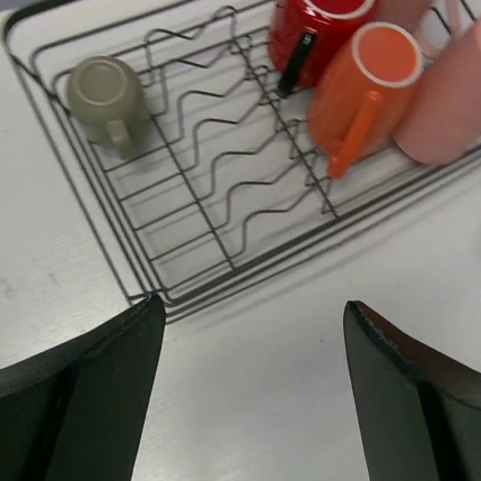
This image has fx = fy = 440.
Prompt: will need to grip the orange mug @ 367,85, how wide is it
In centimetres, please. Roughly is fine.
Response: 8 cm.

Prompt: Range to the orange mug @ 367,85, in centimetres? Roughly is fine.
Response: 33 cm.

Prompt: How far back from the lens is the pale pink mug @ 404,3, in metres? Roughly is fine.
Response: 0.39 m.

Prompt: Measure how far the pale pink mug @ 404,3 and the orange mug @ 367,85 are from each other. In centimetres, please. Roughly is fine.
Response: 12 cm.

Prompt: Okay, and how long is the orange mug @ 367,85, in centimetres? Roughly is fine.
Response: 12 cm.

